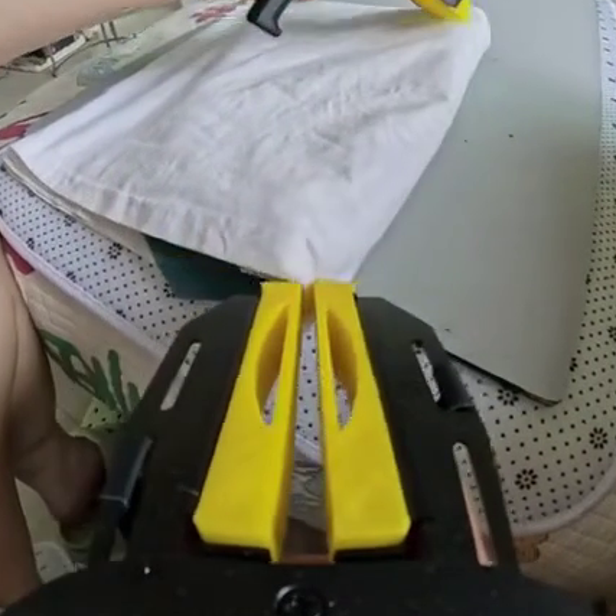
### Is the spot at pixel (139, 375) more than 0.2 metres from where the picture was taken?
Yep

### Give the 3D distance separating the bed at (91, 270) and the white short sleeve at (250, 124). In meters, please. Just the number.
0.152

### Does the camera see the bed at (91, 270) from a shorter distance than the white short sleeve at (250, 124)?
Yep

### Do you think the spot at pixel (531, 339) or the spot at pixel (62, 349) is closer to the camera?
spot at pixel (531, 339)

